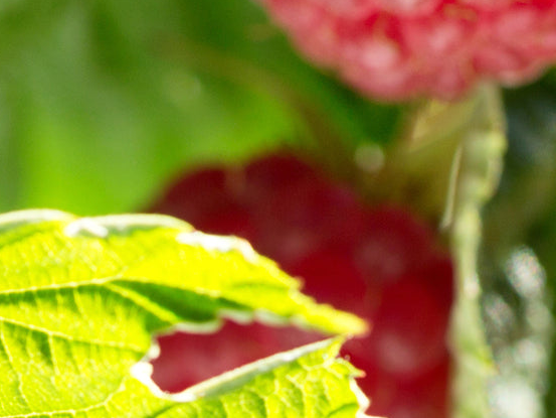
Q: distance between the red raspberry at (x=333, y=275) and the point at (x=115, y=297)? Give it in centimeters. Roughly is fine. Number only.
5
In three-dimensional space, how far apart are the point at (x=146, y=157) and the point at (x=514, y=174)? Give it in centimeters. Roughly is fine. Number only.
4
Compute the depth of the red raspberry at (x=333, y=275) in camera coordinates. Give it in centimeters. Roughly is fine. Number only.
15
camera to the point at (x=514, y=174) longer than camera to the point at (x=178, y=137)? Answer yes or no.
No
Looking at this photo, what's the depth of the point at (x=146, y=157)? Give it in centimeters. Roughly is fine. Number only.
18
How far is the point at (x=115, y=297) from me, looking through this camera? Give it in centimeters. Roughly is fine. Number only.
10
